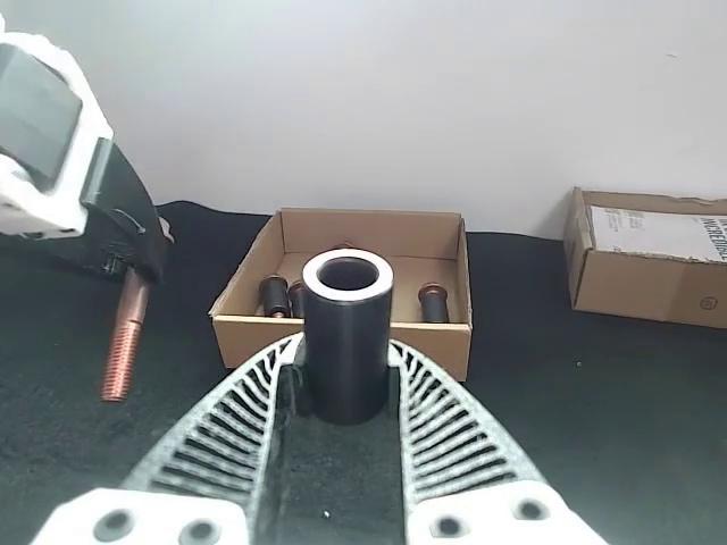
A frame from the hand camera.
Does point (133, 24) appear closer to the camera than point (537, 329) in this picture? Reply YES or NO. NO
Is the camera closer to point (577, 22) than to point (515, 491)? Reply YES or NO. NO
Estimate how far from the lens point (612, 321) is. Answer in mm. 367
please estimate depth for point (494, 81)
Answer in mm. 411
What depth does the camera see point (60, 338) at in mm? 367
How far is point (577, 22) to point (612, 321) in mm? 219
